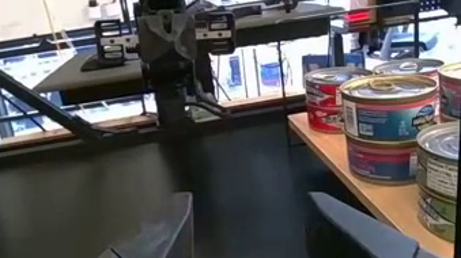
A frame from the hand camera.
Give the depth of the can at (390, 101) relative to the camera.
Looks like 37.6 cm.

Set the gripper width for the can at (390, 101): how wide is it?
7.6 cm

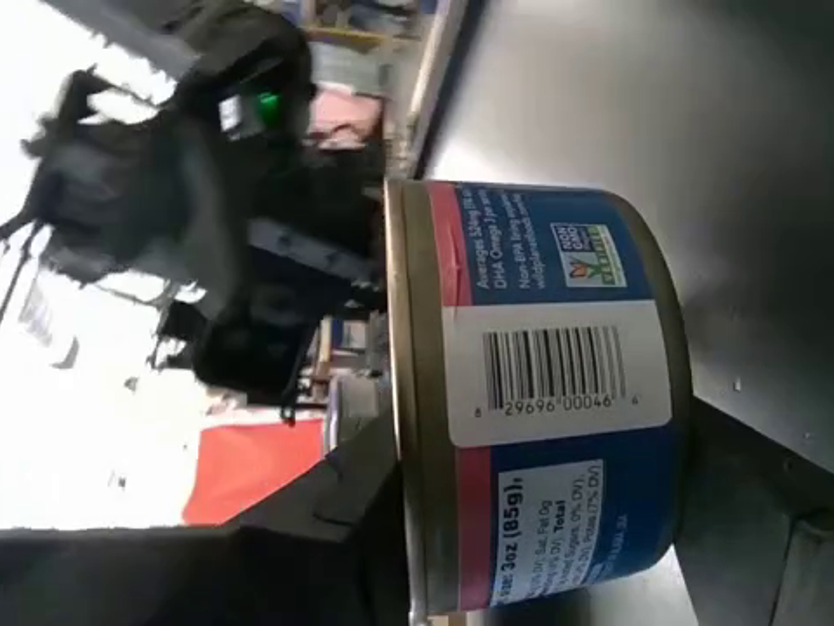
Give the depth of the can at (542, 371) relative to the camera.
Looks like 8.0 cm.

